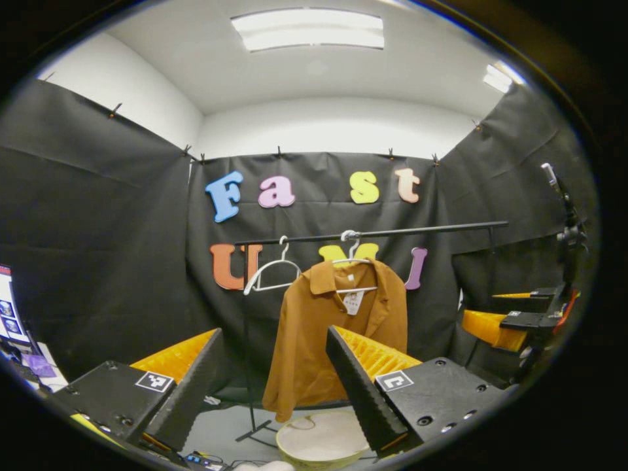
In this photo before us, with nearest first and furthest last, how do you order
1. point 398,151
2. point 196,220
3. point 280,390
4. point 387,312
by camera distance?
point 280,390 < point 387,312 < point 196,220 < point 398,151

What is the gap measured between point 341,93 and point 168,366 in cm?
253.6

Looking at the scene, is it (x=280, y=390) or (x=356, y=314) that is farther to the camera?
(x=356, y=314)

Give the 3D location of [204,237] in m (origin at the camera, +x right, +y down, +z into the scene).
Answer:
(-0.609, 0.012, 1.052)

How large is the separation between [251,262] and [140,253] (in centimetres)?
57.2

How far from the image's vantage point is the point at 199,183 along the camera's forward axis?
42.83 inches

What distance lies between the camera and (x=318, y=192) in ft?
3.91

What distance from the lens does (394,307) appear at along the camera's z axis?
1.679 feet

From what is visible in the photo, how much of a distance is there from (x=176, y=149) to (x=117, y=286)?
36.06 inches

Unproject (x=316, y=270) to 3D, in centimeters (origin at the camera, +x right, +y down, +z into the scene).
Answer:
(0.9, 9.8, 50.9)

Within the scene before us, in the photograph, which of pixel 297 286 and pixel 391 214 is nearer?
pixel 297 286

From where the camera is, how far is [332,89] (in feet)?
5.58

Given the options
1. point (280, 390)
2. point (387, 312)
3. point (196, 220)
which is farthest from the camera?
point (196, 220)

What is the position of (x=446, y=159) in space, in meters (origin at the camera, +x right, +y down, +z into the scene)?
(0.900, -0.561, 1.091)

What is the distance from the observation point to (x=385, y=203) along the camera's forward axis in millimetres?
1179

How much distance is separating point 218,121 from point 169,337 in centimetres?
224.1

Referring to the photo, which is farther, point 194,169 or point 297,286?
point 194,169

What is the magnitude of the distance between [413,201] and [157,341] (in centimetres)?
162.3

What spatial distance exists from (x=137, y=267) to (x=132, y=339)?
37.1 centimetres

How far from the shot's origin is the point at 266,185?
3.837 feet

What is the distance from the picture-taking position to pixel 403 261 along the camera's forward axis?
1.11 metres

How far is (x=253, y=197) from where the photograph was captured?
1.15 meters

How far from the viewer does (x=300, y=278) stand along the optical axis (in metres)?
0.50
